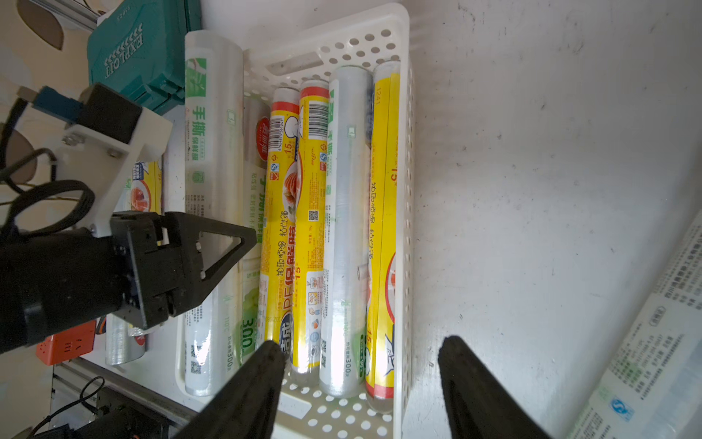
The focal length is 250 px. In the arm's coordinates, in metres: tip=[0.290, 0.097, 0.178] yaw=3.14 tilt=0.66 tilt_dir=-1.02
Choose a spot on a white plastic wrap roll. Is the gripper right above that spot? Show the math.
White plastic wrap roll: at (342, 375)
Spot straight below the gripper: (402, 301)
Offset right in the picture ~ -0.067 m
Offset up in the picture ~ -0.081 m
Picture right, in the arm's axes = (cos(yaw), sin(yaw)) = (cos(3.14), sin(3.14)) = (-1.000, 0.002)
Picture up, in the arm's axes = (-sin(yaw), cos(yaw)) = (-0.002, -1.000)
Move = offset right * picture right + offset up * picture up = -0.067 * (-1.000, 0.002) + (-0.081) * (-0.002, -1.000) = (0.067, 0.081) m
New position = tip + move = (0.290, 0.097) + (0.067, 0.081) = (0.357, 0.178) m
Distance to move = sqrt(0.067**2 + 0.081**2) = 0.105 m
Lined up (within 0.02 m)? 0.105 >= 0.02, so no
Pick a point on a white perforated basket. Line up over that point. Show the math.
White perforated basket: at (366, 38)
Spot straight below the gripper: (402, 301)
Offset right in the picture ~ -0.031 m
Offset up in the picture ~ 0.208 m
Picture right, in the arm's axes = (cos(yaw), sin(yaw)) = (cos(3.14), sin(3.14)) = (-1.000, 0.002)
Picture up, in the arm's axes = (-sin(yaw), cos(yaw)) = (-0.002, -1.000)
Move = offset right * picture right + offset up * picture up = -0.031 * (-1.000, 0.002) + 0.208 * (-0.002, -1.000) = (0.031, -0.208) m
New position = tip + move = (0.290, 0.097) + (0.031, -0.208) = (0.321, -0.111) m
Distance to move = sqrt(0.031**2 + (-0.208)**2) = 0.210 m
Lined up to begin with (within 0.02 m)? 0.210 >= 0.02, so no
